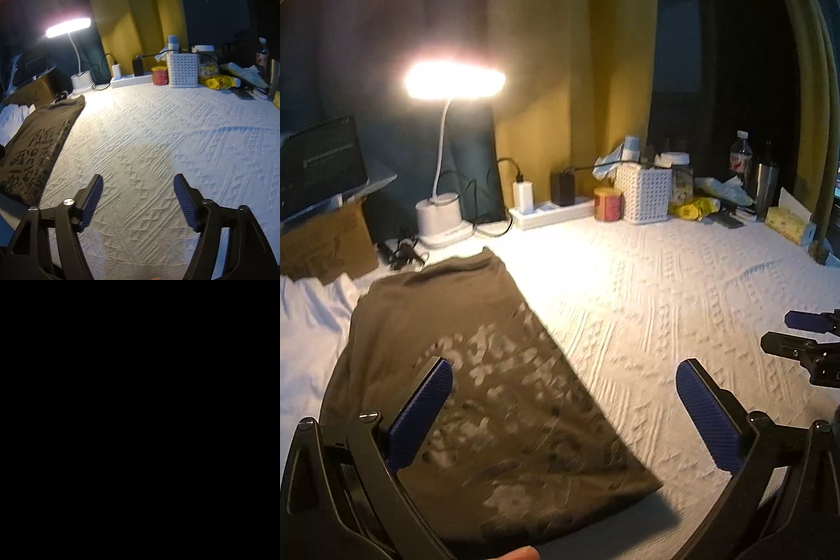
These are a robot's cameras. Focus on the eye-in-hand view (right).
the yellow tissue box at pixel (786, 224) vs the folded olive-brown shirt at pixel (481, 379) closest ... The folded olive-brown shirt.
the white textured table cover at pixel (675, 301) vs the power strip at pixel (550, 215) closest ... The white textured table cover.
the spot at (436, 323) vs the red tin at pixel (608, 204) closest ... The spot at (436, 323).
the spot at (566, 87) vs the spot at (625, 418) closest ... The spot at (625, 418).
distance camera to the white perforated basket at pixel (642, 193) ... 0.48m.
the lit desk lamp at pixel (442, 215) camera distance ... 0.46m.
the spot at (502, 233) depth value ... 0.50m.
